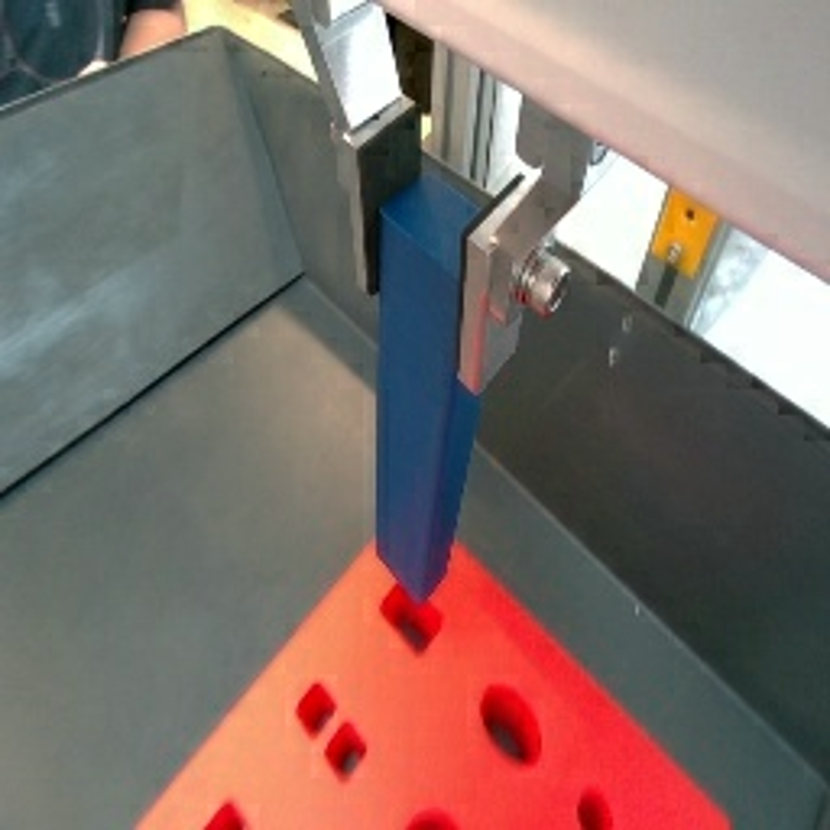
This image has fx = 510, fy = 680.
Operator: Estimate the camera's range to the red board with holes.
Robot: About 0.289 m from the camera.
